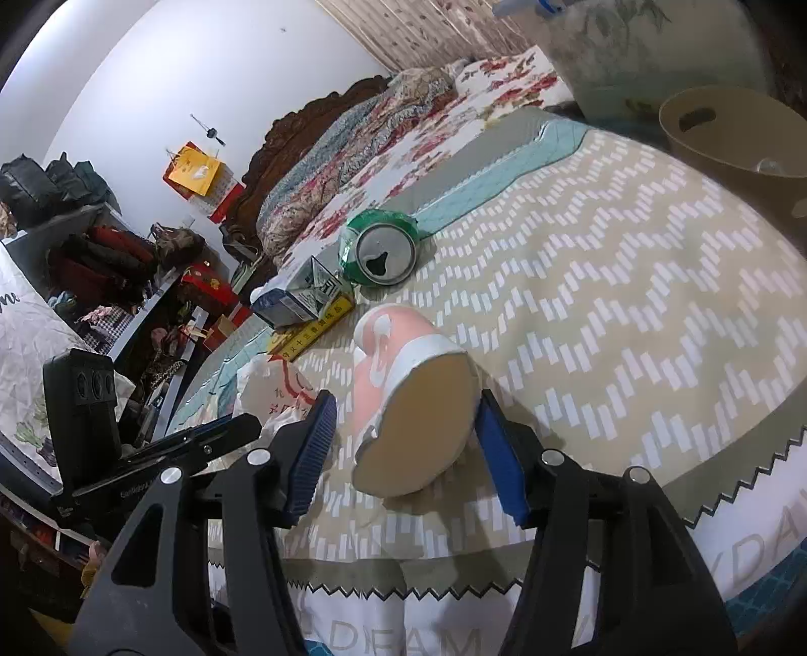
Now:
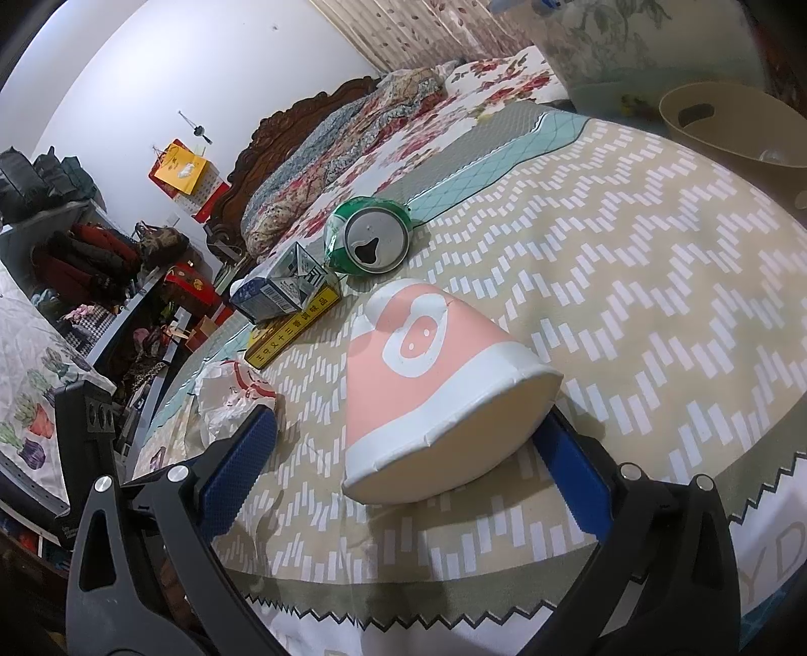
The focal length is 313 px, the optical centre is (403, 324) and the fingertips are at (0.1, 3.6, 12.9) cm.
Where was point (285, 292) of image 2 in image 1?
[303, 302]
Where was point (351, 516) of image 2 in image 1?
[360, 503]
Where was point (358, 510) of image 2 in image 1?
[367, 497]
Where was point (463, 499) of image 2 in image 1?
[453, 489]
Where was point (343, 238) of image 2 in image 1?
[355, 252]
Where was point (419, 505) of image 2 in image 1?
[417, 494]
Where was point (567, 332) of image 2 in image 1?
[549, 345]
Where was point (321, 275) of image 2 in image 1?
[335, 285]
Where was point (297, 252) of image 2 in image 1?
[313, 266]
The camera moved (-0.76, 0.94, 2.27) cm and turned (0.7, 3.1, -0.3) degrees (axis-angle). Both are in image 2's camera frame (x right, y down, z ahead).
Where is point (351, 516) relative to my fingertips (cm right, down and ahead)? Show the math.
Match in image 1: (360, 503)
Lens distortion: too large to triangulate
Depth ≈ 12.3 cm
Right of the camera ≈ -2.4 cm
Down from the camera ≈ 8.9 cm
Offset = (right, down, depth) − fingertips = (-2.4, 8.9, 12.3) − (0.1, 3.6, 12.9) = (-2.5, 5.3, -0.6) cm
Between the fingers? no
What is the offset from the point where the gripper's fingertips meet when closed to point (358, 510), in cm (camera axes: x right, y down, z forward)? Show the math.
Match in image 1: (367, 497)
Lens distortion: too large to triangulate
Depth ≈ 12.5 cm
Right of the camera ≈ -2.1 cm
Down from the camera ≈ 8.7 cm
Offset = (right, down, depth) − fingertips = (-2.1, 8.7, 12.5) − (0.1, 3.6, 12.9) = (-2.2, 5.1, -0.4) cm
Between the fingers? no
